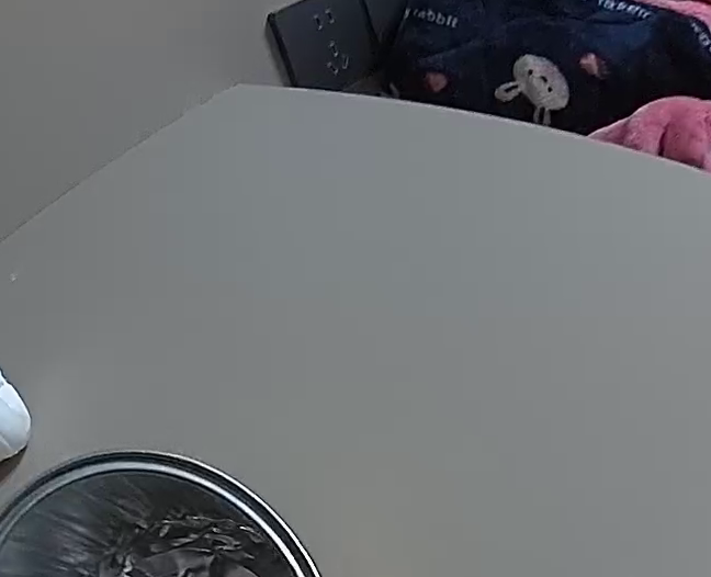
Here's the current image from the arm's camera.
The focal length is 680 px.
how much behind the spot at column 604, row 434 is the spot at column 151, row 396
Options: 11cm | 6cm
6cm
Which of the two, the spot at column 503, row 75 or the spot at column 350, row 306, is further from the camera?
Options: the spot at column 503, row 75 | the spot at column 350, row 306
the spot at column 503, row 75
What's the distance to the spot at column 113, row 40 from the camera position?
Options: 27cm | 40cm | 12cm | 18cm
40cm
